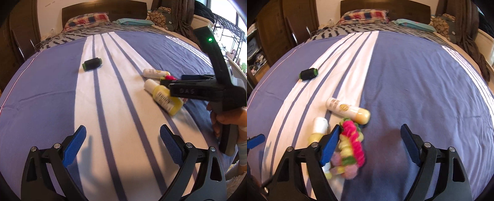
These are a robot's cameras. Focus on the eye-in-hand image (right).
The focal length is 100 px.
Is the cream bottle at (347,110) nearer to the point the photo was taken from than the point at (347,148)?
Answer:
Nope.
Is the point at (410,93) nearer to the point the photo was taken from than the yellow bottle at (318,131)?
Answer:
Nope.
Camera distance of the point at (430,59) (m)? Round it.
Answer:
About 0.26 m.
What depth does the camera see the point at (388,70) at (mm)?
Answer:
I'd estimate 206 mm.
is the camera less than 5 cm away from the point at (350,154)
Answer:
Nope.
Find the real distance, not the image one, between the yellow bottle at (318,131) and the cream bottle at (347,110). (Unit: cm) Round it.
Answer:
That's roughly 5 cm.
